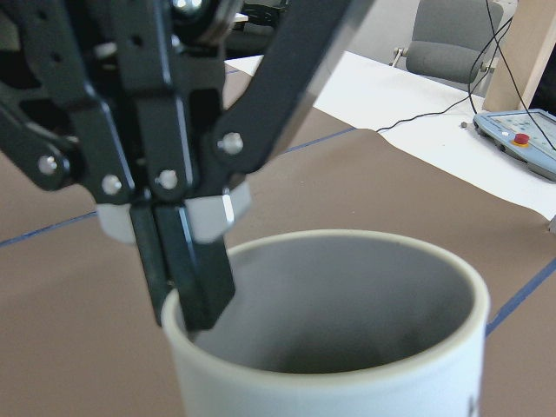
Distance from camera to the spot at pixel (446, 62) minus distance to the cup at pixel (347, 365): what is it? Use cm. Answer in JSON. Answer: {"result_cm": 199.5}
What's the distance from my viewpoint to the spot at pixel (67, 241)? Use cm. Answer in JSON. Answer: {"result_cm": 47.1}
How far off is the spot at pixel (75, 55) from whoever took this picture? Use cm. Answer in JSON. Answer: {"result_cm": 10.3}
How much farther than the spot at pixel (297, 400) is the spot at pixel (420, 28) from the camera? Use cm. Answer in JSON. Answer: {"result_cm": 212.5}
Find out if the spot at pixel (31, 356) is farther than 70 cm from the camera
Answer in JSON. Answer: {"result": false}
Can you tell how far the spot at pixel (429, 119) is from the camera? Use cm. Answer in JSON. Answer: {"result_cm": 107.4}
